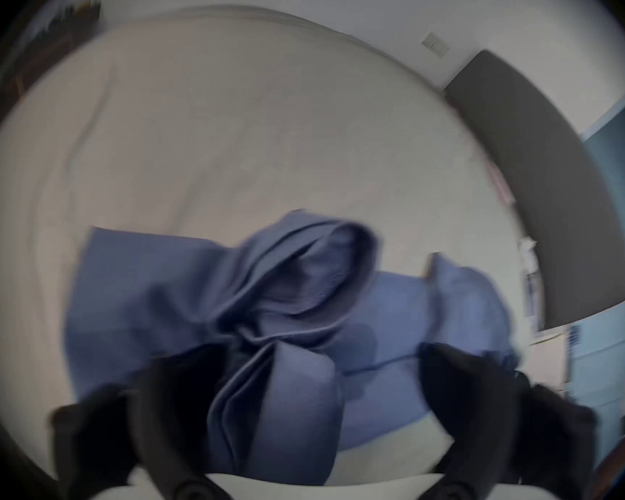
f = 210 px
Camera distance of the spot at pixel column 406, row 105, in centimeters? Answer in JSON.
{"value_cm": 39.1}
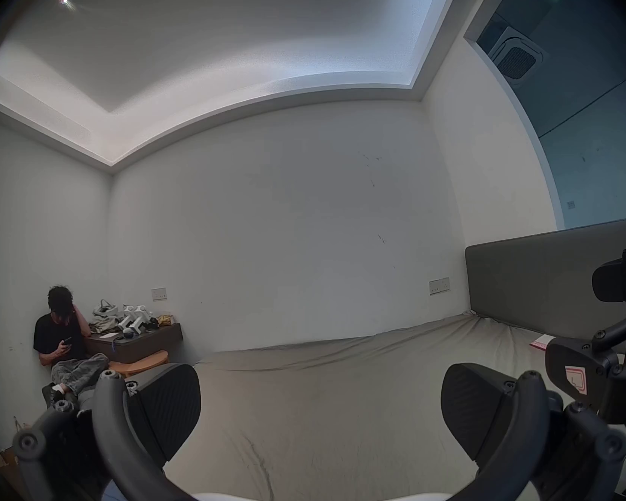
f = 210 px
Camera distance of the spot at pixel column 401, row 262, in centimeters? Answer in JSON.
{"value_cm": 139.8}
